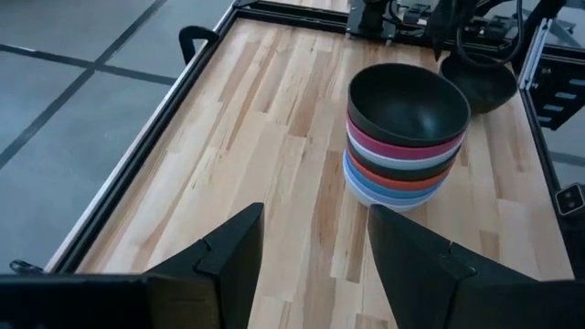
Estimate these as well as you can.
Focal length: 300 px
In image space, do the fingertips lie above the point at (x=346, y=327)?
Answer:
Yes.
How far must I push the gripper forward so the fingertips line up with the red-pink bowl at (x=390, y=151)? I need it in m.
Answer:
0.231 metres forward.
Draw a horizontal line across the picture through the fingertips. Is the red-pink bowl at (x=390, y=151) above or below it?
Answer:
In the picture, the red-pink bowl at (x=390, y=151) is above the fingertips.
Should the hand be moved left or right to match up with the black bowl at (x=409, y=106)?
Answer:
Right, no doubt.
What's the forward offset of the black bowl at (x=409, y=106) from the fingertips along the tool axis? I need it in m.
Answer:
Around 0.334 metres forward.
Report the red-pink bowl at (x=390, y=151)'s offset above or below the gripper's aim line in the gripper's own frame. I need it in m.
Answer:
You'd move 0.044 metres down.
